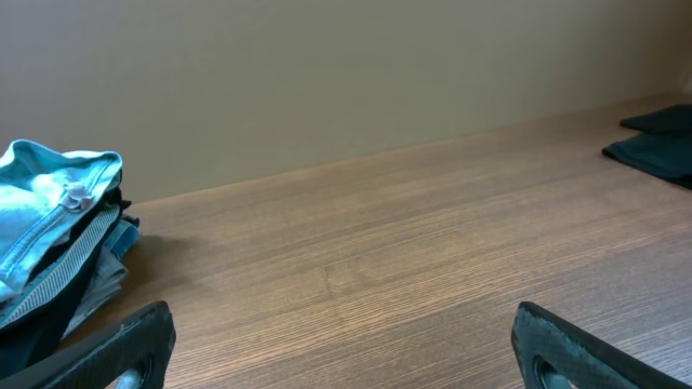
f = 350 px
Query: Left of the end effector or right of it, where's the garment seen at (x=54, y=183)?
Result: Easy: left.
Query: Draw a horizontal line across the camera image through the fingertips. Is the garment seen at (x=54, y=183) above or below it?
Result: In the camera image, the garment seen at (x=54, y=183) is above the fingertips.
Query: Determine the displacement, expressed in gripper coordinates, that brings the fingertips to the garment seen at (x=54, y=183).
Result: It's 26.5 centimeters to the left, 5.6 centimeters down and 21.6 centimeters forward.
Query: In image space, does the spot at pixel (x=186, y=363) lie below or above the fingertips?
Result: In the image, the spot at pixel (x=186, y=363) is below the fingertips.
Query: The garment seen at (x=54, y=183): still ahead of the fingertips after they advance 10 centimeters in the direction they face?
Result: yes
